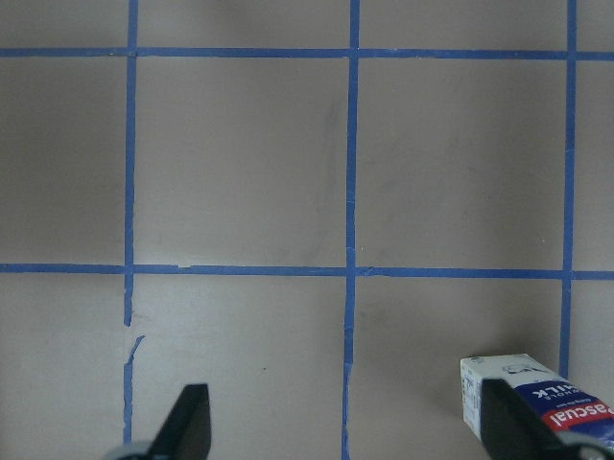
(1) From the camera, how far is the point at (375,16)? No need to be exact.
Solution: Roughly 48 centimeters.
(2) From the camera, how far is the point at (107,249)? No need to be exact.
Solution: Roughly 49 centimeters.
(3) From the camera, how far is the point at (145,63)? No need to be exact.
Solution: Roughly 48 centimeters.
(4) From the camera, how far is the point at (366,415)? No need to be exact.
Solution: Roughly 50 centimeters.
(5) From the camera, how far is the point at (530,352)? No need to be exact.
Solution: Roughly 49 centimeters.
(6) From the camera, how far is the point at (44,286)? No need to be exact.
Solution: Roughly 49 centimeters.
